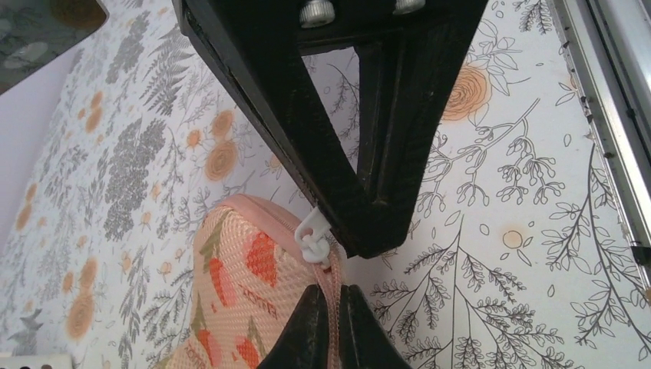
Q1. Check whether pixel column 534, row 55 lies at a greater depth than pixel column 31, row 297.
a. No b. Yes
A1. a. No

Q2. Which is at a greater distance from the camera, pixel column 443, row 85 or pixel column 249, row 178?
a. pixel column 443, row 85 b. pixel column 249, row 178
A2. b. pixel column 249, row 178

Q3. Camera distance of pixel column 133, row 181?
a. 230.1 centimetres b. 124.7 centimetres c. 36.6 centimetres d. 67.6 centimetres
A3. c. 36.6 centimetres

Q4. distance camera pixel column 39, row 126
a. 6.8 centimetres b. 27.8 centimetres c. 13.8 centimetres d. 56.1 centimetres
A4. d. 56.1 centimetres

